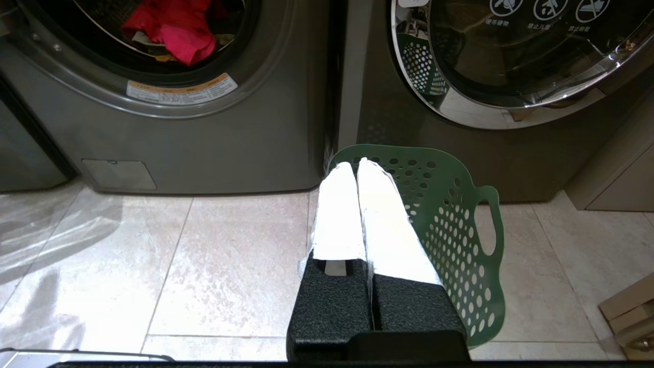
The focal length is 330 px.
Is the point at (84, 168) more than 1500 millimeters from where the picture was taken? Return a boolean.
false

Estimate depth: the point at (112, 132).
around 78.0 centimeters

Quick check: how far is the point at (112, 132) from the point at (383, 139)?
around 64.8 centimeters

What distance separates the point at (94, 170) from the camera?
around 88.4 centimeters

